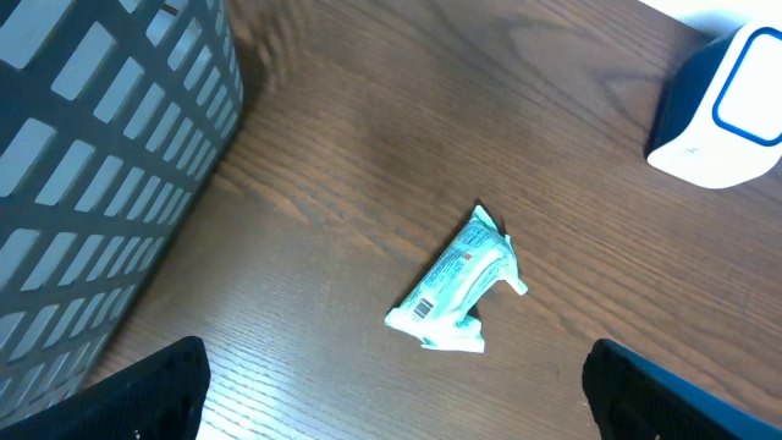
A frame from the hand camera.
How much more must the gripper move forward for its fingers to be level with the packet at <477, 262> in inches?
Close to 7.8 inches.

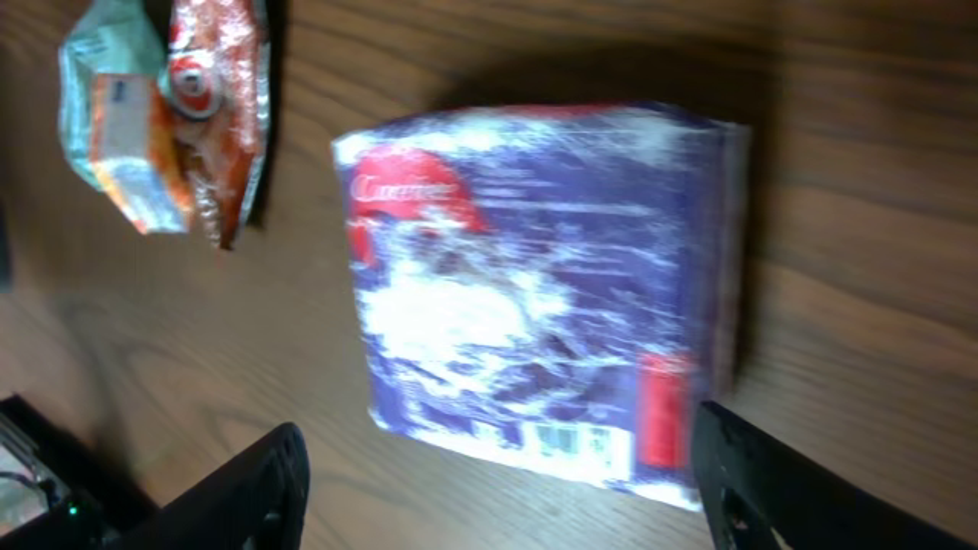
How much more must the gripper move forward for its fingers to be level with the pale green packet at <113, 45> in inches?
Close to 7.8 inches.

